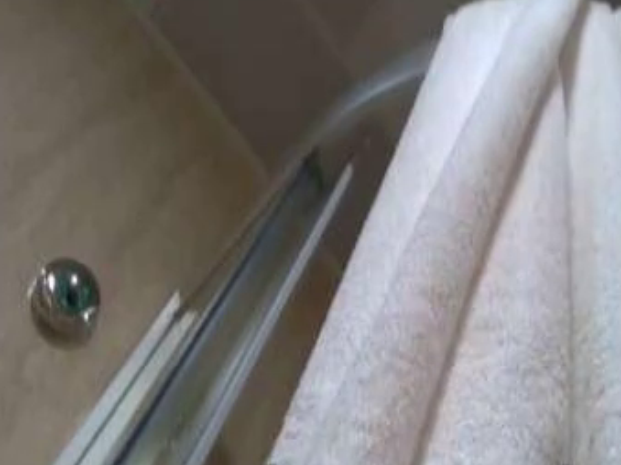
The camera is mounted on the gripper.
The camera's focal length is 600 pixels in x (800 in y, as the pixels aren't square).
### Quick check: how far is the white towel located at [568, 279] from the spot at pixel [4, 279]? Round it.
85 cm.

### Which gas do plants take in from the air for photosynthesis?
Carbon dioxide

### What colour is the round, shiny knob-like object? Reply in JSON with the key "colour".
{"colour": "silver"}

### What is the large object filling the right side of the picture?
It is a hanging towel.

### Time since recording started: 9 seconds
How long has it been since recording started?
It has been 9 seconds since recording started.

### Which of these two is further from the camera: the white towel located at [568, 279], the spot at pixel [87, 68]?
The spot at pixel [87, 68].

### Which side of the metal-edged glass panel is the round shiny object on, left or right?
The round shiny object is to the left of the metal-edged glass panel.

